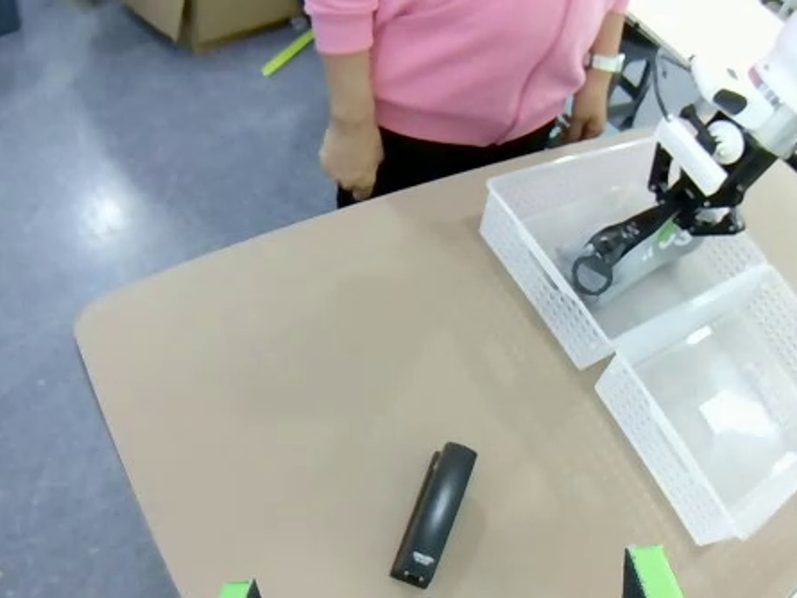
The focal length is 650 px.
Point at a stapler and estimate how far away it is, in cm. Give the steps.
Pixel: (432, 514)
Opposite edges: (409, 582), (459, 444)
Span in the image = sqrt((459 - 409)**2 + (582 - 444)**2) = 147 px
True span ~ 11.8 cm
Distance from the camera = focal length * true span / span in the image = 650 * 11.8 / 147 = 52.2 cm
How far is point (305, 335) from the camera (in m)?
0.60
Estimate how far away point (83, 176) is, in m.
1.76
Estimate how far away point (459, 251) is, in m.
0.68
